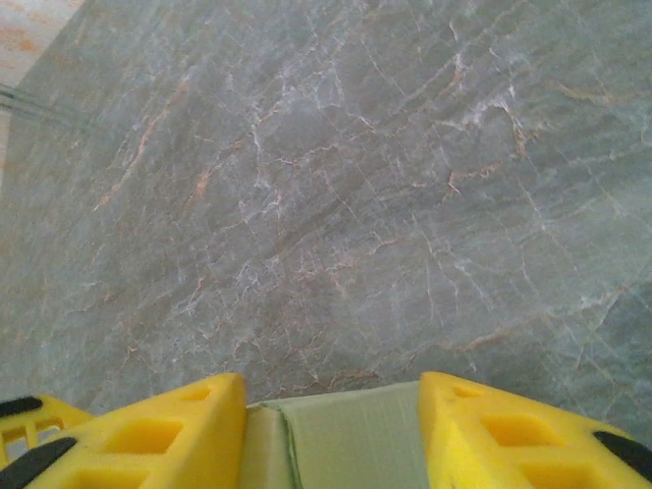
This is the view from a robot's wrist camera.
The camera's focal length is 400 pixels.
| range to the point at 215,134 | 29.6 cm |
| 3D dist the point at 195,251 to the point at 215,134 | 8.8 cm |
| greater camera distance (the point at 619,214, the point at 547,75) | the point at 547,75 |
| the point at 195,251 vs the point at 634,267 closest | the point at 634,267 |
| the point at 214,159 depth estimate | 29.2 cm |
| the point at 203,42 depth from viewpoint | 32.7 cm |
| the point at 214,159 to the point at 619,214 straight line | 24.7 cm |
